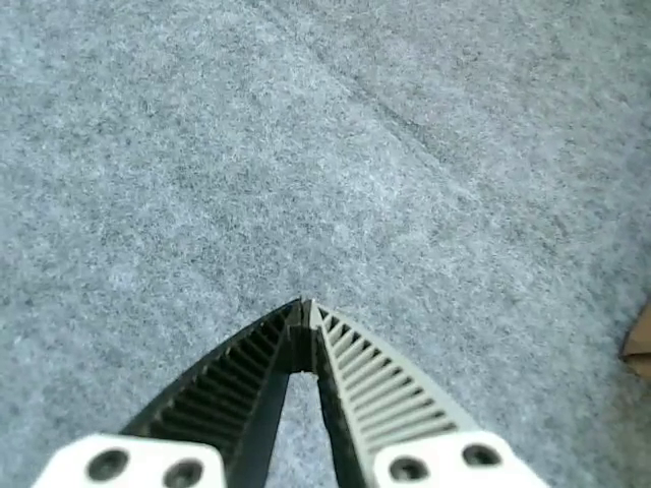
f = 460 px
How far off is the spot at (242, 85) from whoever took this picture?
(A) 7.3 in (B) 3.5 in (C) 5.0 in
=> A
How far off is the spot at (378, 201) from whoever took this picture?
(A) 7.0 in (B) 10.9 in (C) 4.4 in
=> A
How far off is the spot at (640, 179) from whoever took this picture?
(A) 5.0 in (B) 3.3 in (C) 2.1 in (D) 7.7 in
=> D
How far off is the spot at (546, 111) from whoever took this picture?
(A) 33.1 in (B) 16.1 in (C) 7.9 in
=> C
